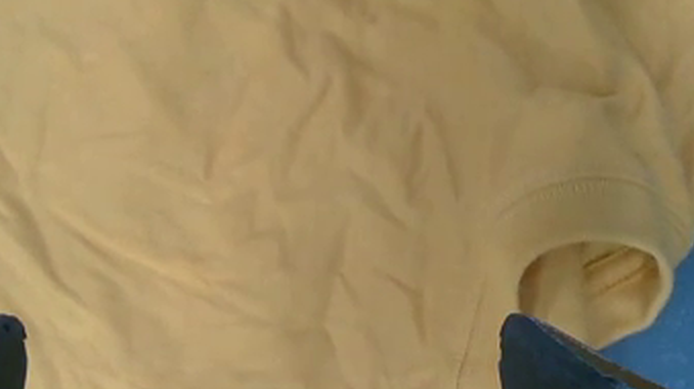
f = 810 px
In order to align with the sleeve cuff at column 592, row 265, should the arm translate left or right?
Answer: Right.
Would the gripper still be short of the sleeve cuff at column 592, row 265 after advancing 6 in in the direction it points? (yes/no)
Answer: No.
